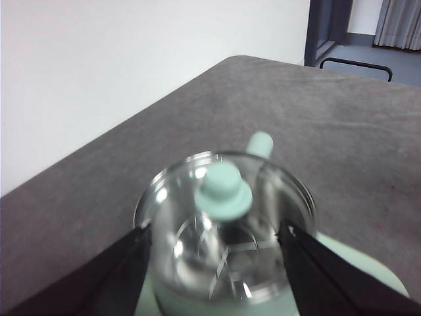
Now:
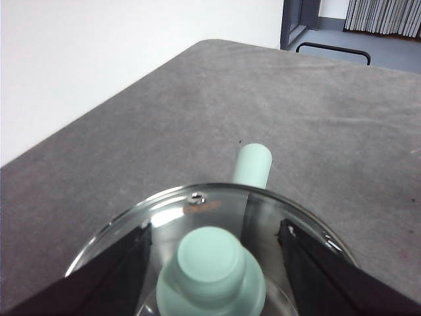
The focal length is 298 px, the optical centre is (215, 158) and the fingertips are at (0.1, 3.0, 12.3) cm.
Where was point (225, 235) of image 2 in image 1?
[231, 167]
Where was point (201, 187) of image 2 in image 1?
[221, 152]
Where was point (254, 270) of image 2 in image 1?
[246, 189]
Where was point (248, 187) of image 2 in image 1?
[252, 155]
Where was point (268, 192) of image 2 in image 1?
[265, 159]
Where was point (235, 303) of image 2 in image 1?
[234, 200]
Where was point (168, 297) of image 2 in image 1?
[200, 197]
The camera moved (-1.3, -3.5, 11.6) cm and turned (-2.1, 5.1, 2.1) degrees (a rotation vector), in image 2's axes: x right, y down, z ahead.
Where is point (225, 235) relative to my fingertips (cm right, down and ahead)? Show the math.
In image 1: (231, 167)
Lens distortion: small
With the camera's turn undone = (231, 167) rotated by (2.1, -5.1, -2.1) degrees = (205, 156)
Parallax in y = 156 - 235 = -79 px
Pixels from centre = 156 - 158 = -2 px
Depth = (focal length * move down - pixels from centre * move ahead) / parallax = (298 * (-3.5) - (-2) * 11.6) / (-79) = (-1043 - (-23.2)) / (-79) = -1019.8 / (-79) = 12.9 cm
Right of the camera = (x - centre x) * depth / focal length = (225 - 215) * 12.9 / 298 = 0.4 cm
Down from the camera = (y - centre y) * depth / focal length = (235 - 158) * 12.9 / 298 = 3.3 cm
Offset = (right, down, depth) - fingertips = (0.4, 3.3, 12.9) - (0.1, 3.0, 12.3) = (0.3, 0.3, 0.6) cm
Is that point where the fingertips would close? yes
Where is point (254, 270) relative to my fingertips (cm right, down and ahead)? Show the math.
In image 1: (246, 189)
Lens distortion: small
With the camera's turn undone = (246, 189) rotated by (2.1, -5.1, -2.1) degrees = (220, 177)
Parallax in y = 177 - 270 = -93 px
Pixels from centre = 177 - 158 = 19 px
Depth = (focal length * move down - pixels from centre * move ahead) / parallax = (298 * (-3.5) - 19 * 11.6) / (-93) = (-1043 - 220.4) / (-93) = -1263.4 / (-93) = 13.6 cm
Right of the camera = (x - centre x) * depth / focal length = (254 - 215) * 13.6 / 298 = 1.8 cm
Down from the camera = (y - centre y) * depth / focal length = (270 - 158) * 13.6 / 298 = 5.1 cm
Offset = (right, down, depth) - fingertips = (1.8, 5.1, 13.6) - (0.1, 3.0, 12.3) = (1.7, 2.1, 1.3) cm
Is that point where the fingertips would close? no
